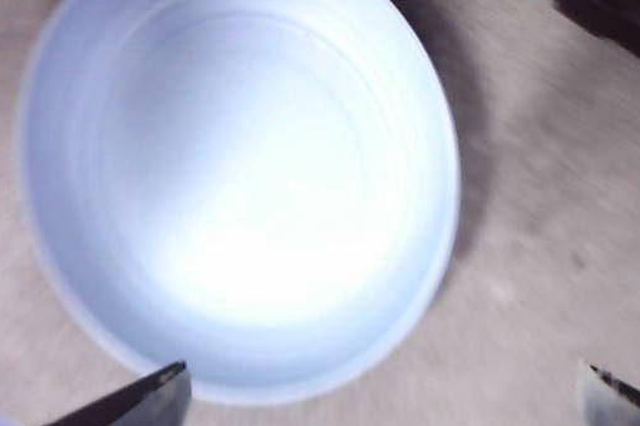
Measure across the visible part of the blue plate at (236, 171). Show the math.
Actual size ≈ 20.1 cm
Opposite edges: (24, 187), (459, 187)
Size in pixels = 459 − 24 = 435 px
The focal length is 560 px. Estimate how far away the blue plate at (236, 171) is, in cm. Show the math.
Distance from the camera = focal length × actual size / size in pixels = 560 × 20.1 / 435 = 25.9 cm
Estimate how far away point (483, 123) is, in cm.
24.5
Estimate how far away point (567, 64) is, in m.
0.235
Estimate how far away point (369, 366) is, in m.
0.258
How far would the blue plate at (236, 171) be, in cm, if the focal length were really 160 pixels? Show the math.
Distance from the camera = focal length × actual size / size in pixels = 160 × 20.1 / 435 = 7.4 cm
